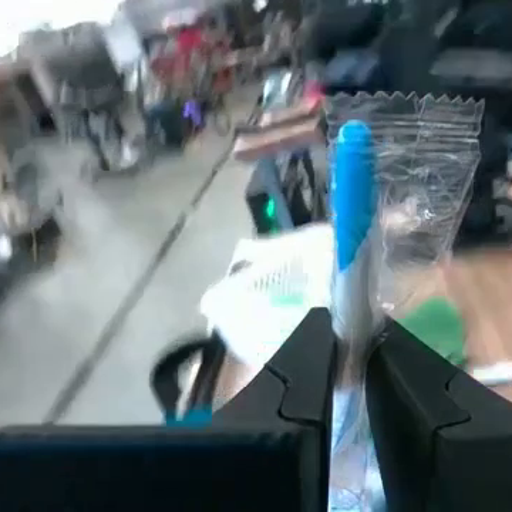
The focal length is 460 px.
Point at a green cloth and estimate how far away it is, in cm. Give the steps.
Pixel: (434, 322)
Edges: (418, 307), (464, 346)
Apparent size = sqrt((464 - 418)^2 + (346 - 307)^2) = 60 px
Actual size ≈ 6.9 cm
Depth = focal length * actual size / apparent size = 460 * 6.9 / 60 = 52.9 cm
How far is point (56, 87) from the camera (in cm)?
524.2
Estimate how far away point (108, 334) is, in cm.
271.4
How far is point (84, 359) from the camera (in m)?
2.548
